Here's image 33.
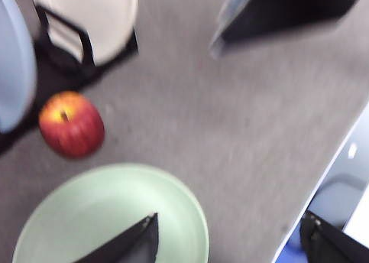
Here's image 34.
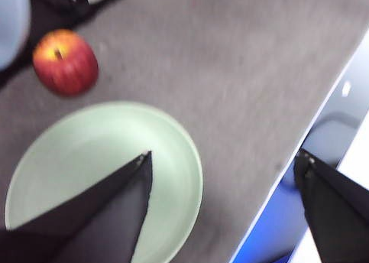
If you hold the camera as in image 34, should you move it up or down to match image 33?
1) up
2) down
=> 1) up
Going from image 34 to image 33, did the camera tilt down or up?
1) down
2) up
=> 2) up
